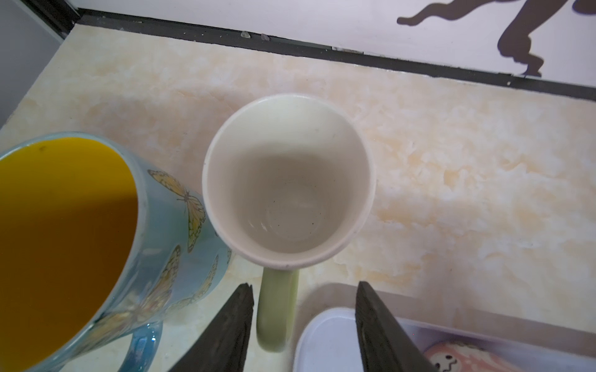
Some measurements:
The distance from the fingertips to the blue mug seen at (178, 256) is 58 mm.
